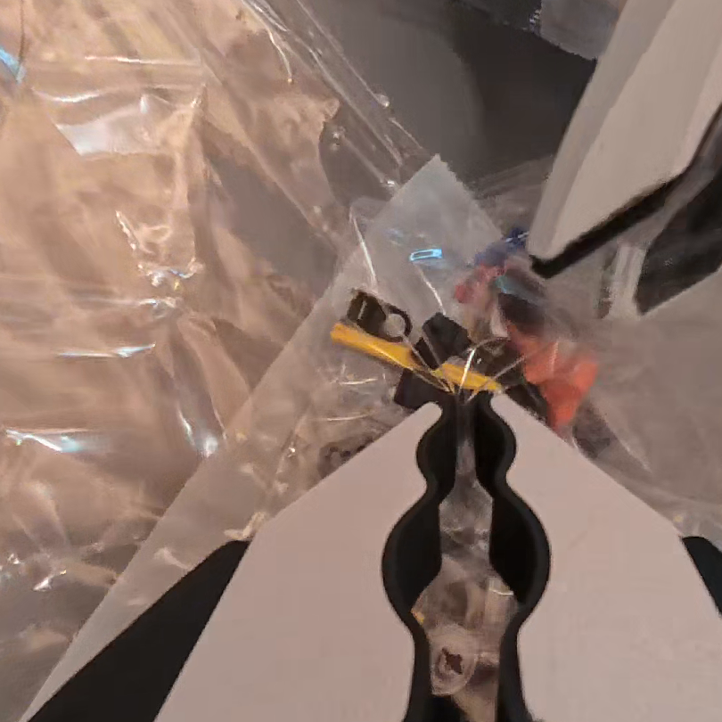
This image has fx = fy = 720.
Judge whether point [707, 97] lies more than 5.5 centimetres away from the camera. Return a boolean. True
Judge whether point [452, 638] lies more than 23 centimetres away from the camera. Return a boolean. False
Judge whether point [153, 317] lies more than 9 centimetres away from the camera. Return a boolean. True
Judge whether point [537, 527] lies more than 4 centimetres away from the camera. Return a boolean. True
Judge whether point [101, 631] lies more than 7 centimetres away from the camera. Return a boolean. True
Judge whether point [286, 113] lies more than 10 centimetres away from the camera. Return a boolean. True
